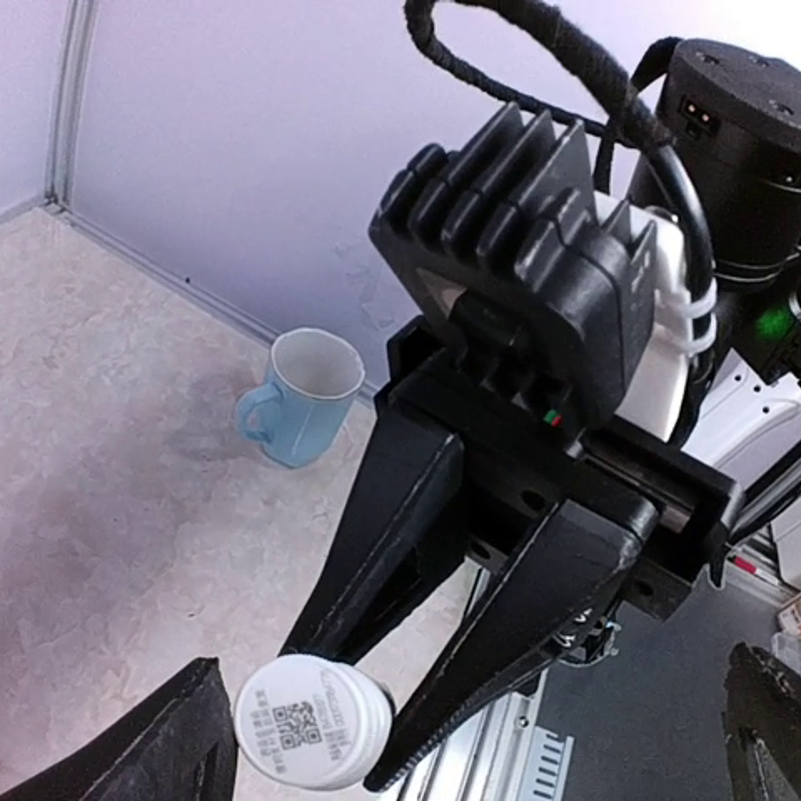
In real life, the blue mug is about 123 mm long.
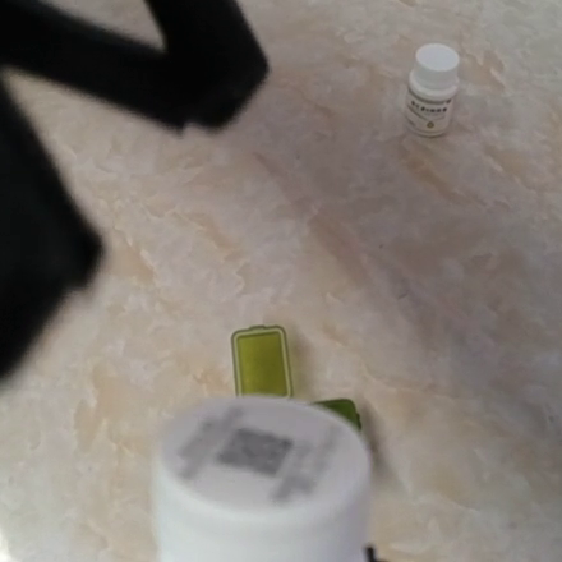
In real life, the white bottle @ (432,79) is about 64 mm long.
